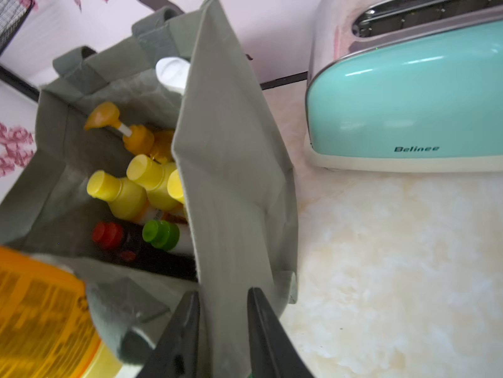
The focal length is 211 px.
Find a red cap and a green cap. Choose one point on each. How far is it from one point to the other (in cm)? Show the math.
Red cap: at (107, 234), depth: about 26.2 cm
Green cap: at (160, 234), depth: about 23.6 cm
Difference across the image: about 7.4 cm
Depth difference = 26.2 - 23.6 = 2.6 cm
Total distance = sqrt(difference across the image^2 + depth difference^2) = sqrt(7.4^2 + 2.6^2) = 7.8 cm
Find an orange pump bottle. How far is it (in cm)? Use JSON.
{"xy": [138, 137], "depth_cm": 25.7}
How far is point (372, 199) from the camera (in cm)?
32.3
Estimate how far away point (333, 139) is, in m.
0.300
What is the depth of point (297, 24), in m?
0.420
